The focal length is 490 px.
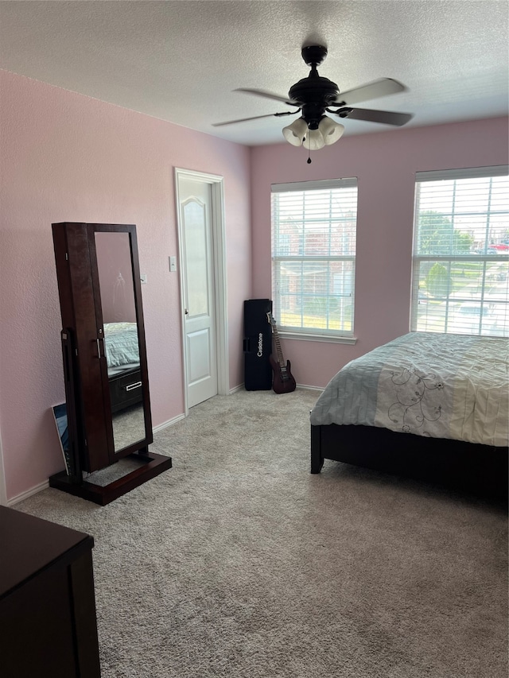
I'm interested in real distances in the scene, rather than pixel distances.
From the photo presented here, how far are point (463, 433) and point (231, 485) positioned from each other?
4.65 ft

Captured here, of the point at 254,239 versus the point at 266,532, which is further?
the point at 254,239

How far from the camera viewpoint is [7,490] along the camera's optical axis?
289 cm

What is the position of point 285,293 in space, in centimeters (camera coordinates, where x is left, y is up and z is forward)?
(-33, 48, 519)

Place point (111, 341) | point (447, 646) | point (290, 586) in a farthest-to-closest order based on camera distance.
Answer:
point (111, 341) > point (290, 586) > point (447, 646)

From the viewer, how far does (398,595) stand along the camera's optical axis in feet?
6.88

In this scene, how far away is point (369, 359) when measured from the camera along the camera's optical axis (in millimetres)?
3207

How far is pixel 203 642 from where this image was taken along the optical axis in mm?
1874

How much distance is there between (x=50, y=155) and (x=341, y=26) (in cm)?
184

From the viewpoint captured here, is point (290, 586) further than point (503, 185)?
No

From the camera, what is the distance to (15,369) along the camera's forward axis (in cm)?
289

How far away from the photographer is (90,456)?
2.96 metres

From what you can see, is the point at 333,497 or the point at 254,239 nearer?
the point at 333,497

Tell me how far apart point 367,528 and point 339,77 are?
2.57m

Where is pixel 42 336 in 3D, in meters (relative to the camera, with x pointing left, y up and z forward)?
(1.31, 0.01, 3.03)

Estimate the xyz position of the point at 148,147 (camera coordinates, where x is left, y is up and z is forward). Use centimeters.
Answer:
(81, 146, 373)

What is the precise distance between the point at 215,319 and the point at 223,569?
2877mm

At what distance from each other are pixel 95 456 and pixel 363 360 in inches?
70.4

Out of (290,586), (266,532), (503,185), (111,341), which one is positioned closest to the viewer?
(290,586)

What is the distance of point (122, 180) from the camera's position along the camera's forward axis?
3535 millimetres

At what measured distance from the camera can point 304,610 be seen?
2.02 meters

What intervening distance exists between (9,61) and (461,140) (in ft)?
11.0

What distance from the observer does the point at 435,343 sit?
3643 mm
